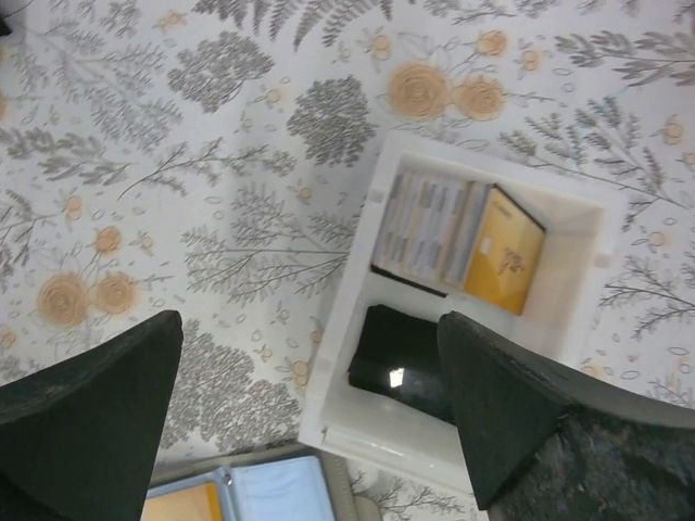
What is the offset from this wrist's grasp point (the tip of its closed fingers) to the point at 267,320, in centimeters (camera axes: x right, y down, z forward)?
(-4.2, 2.1, 16.5)

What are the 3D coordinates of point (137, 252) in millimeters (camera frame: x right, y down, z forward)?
(-149, -6, 321)

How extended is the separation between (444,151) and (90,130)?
25.4 cm

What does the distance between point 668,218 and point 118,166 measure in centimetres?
36.6

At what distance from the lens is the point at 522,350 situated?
4.49 inches

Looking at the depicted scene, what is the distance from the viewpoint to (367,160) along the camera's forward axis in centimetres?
31.7

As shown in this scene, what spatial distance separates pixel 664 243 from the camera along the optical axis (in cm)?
30.6

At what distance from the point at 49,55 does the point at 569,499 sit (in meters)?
0.41

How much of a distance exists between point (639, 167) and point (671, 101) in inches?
1.83

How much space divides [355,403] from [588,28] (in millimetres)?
285

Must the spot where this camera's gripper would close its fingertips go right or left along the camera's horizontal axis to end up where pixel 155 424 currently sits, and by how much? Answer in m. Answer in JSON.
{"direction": "left", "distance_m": 0.040}

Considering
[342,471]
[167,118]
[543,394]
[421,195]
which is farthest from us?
[167,118]

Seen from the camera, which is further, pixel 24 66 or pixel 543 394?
pixel 24 66

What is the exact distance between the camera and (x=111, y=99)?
0.33 m

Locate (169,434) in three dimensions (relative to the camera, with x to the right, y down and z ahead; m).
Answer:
(-0.123, 0.120, 0.312)

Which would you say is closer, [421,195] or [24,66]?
[421,195]

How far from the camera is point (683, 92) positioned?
311 mm

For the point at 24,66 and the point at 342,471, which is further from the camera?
the point at 24,66

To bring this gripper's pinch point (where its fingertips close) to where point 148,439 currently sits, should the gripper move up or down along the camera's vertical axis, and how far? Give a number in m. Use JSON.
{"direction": "down", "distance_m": 0.026}

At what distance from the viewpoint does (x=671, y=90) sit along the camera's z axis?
311 mm

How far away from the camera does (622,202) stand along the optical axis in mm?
231

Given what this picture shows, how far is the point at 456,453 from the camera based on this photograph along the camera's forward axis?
0.27m

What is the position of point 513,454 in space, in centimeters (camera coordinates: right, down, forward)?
(3.4, 4.0, 9.8)

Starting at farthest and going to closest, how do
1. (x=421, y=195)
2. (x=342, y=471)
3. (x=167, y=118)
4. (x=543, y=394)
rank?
1. (x=167, y=118)
2. (x=342, y=471)
3. (x=421, y=195)
4. (x=543, y=394)

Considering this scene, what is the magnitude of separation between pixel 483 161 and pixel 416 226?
45 millimetres

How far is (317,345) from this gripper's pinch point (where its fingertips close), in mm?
167

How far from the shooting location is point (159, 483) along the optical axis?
299 mm
